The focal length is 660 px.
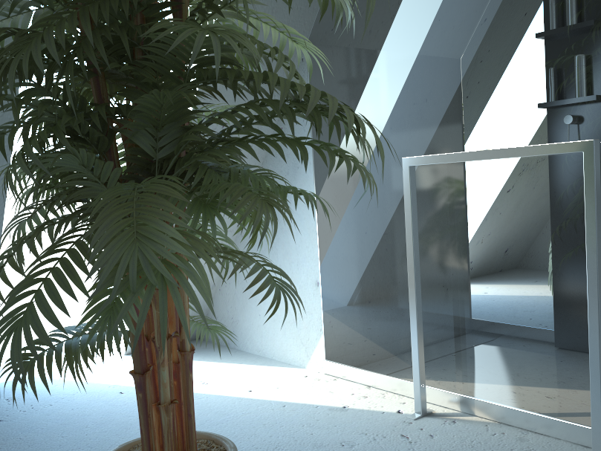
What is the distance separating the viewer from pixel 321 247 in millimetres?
2706

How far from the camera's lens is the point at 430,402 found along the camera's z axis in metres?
2.32

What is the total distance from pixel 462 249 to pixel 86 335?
1.33 meters

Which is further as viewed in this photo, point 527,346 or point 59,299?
point 527,346

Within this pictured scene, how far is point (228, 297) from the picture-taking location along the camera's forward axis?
129 inches

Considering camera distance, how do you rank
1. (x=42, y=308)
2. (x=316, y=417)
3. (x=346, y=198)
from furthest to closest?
(x=346, y=198)
(x=316, y=417)
(x=42, y=308)

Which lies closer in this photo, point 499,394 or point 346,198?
point 499,394

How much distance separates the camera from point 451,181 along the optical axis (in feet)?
7.17

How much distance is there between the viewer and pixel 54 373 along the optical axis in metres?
2.99

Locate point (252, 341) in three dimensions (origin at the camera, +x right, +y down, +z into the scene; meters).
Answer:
(-0.23, 0.56, 3.14)

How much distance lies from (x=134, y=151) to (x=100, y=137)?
0.22 feet

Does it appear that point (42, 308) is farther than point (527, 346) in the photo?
No

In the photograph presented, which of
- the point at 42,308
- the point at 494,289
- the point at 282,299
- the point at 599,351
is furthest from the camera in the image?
the point at 282,299

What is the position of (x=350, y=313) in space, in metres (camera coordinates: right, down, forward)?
(0.20, 0.35, 2.61)

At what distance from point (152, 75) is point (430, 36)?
1.19m

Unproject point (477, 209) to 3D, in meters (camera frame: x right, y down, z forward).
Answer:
(0.56, -0.05, 2.12)

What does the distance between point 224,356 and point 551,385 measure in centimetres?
161

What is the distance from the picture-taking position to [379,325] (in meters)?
2.49

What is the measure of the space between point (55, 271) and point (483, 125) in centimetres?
145

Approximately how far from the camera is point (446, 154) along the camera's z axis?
2033mm

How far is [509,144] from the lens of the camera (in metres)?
2.01

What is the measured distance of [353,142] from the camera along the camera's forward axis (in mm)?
2513

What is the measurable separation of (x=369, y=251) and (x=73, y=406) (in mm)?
1285
